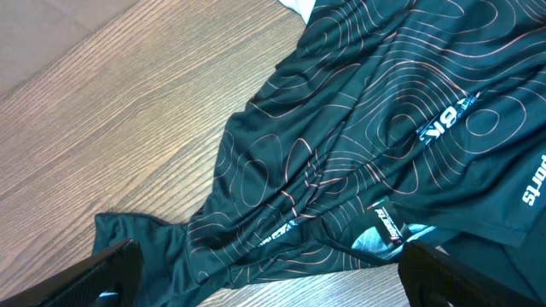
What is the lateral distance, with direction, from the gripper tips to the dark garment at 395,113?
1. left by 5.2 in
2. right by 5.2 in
2
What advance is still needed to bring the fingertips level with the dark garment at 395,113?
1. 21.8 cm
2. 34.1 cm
1
